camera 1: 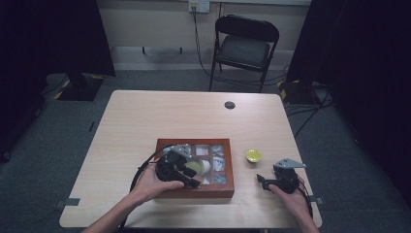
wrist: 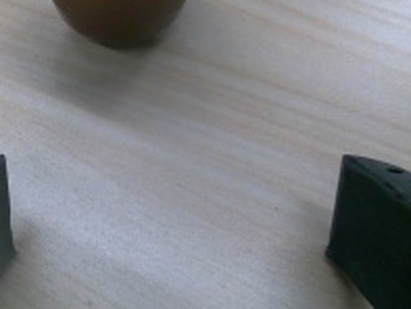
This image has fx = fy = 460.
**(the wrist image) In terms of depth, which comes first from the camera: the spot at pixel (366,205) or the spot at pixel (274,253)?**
spot at pixel (366,205)

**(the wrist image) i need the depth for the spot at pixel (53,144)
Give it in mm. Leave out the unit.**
114

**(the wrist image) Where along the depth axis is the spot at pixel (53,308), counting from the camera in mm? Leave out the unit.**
95

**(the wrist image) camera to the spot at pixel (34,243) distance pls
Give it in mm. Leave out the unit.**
101

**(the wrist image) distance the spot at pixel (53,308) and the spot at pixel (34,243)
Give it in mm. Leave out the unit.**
16

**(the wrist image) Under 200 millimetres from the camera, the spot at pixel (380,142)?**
Yes.

